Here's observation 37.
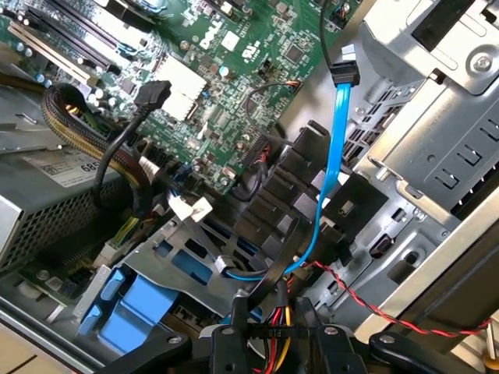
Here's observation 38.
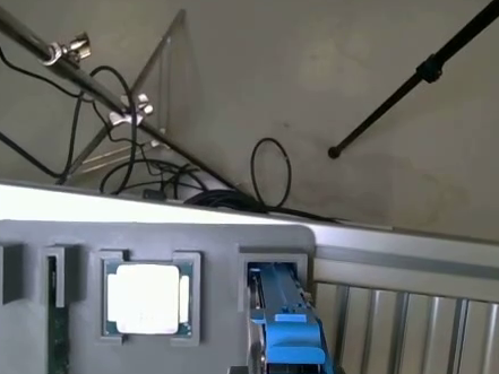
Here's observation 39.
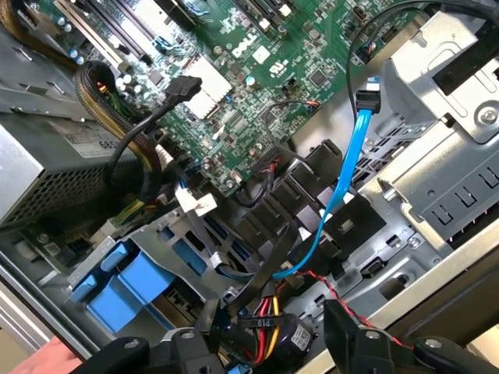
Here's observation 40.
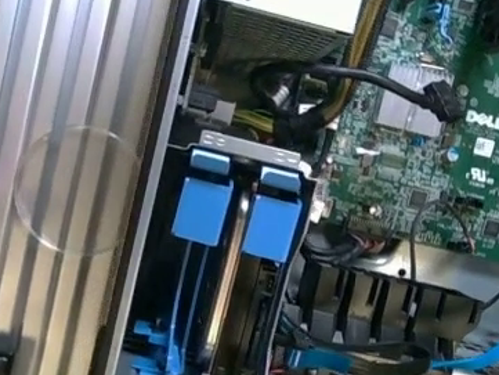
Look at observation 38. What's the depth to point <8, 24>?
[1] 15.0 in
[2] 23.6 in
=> 1
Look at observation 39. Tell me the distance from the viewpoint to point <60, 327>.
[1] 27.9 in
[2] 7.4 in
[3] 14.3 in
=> 2
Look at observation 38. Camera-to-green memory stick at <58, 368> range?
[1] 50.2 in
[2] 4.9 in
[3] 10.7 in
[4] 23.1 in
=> 3
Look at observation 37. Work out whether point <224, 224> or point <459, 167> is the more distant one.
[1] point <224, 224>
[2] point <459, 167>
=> 1
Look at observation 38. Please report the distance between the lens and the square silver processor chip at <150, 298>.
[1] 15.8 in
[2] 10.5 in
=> 2
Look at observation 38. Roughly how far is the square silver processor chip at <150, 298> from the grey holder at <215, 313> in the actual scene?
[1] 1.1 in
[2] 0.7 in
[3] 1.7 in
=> 3
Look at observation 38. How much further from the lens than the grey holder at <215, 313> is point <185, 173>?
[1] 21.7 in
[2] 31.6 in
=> 2
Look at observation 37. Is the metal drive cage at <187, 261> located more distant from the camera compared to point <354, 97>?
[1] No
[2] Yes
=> 1
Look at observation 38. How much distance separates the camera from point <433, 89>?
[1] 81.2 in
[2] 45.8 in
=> 2
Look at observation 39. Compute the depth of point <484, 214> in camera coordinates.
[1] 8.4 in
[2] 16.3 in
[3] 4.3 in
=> 1
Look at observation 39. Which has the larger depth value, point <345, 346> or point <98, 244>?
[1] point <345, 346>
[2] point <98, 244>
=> 2
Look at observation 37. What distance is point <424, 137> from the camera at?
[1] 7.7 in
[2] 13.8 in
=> 1
